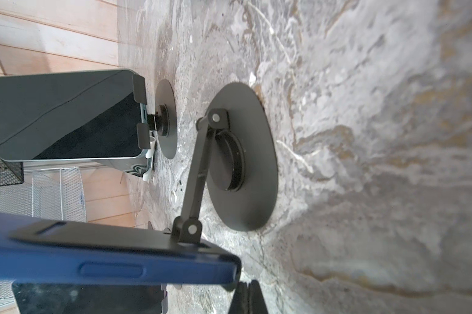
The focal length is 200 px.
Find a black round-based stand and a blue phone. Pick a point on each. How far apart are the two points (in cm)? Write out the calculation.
Black round-based stand: at (241, 180), depth ≈ 12.0 cm
Blue phone: at (23, 249), depth ≈ 5.8 cm
Difference in the image plane ≈ 6.2 cm
Depth difference = 12.0 - 5.8 = 6.2 cm
Straight-line distance = √(difference in the image plane² + depth difference²) = √(6.2² + 6.2²) = 8.8 cm
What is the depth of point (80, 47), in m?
0.48
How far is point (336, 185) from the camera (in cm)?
7.3
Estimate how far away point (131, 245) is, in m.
0.08
